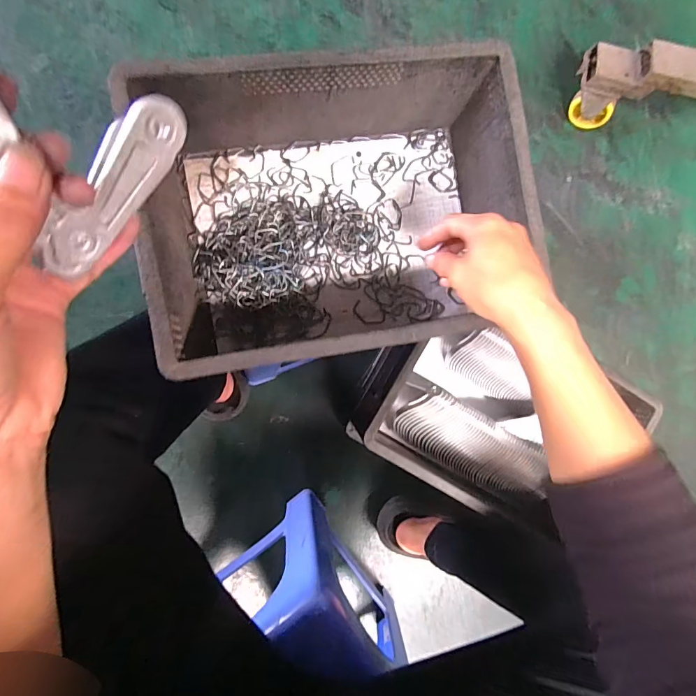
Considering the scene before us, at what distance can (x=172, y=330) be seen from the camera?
316 mm

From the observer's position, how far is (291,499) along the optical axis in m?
0.678

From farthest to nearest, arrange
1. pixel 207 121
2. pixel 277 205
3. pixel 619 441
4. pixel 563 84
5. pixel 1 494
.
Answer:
pixel 563 84 > pixel 277 205 > pixel 207 121 > pixel 619 441 > pixel 1 494

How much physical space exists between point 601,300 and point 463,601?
63.1 centimetres

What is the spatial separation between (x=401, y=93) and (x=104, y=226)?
1.061ft

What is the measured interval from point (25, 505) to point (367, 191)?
40.5 cm

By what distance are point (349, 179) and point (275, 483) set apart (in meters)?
0.499

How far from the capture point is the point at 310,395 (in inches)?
27.58

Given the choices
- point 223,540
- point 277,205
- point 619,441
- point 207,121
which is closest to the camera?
point 619,441

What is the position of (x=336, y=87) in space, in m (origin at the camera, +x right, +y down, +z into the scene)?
(-0.010, -0.232, 0.355)

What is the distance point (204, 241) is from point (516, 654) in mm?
508

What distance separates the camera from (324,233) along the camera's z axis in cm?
43.8

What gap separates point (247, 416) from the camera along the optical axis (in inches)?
26.58

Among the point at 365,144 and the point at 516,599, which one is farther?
the point at 516,599

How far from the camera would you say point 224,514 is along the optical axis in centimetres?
65.6

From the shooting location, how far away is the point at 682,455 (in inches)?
32.19

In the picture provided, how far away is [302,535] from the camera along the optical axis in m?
0.563

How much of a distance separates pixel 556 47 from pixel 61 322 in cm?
98.8

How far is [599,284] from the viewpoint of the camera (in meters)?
0.791

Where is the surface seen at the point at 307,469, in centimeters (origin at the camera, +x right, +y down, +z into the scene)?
(-7.0, 21.3, 69.7)

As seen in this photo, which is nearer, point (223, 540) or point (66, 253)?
point (66, 253)

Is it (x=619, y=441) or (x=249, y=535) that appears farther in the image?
(x=249, y=535)

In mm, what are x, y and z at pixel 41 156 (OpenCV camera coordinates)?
(-104, -65, 135)
